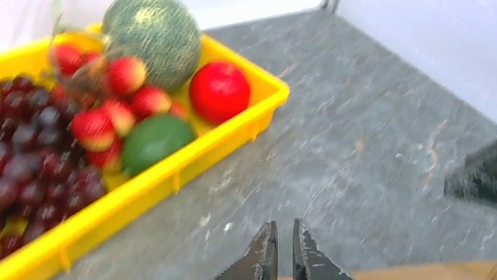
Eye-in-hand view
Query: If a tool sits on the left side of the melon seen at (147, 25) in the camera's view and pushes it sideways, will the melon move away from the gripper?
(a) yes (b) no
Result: (b)
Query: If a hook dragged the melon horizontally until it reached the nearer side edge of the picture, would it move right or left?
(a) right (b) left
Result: (b)
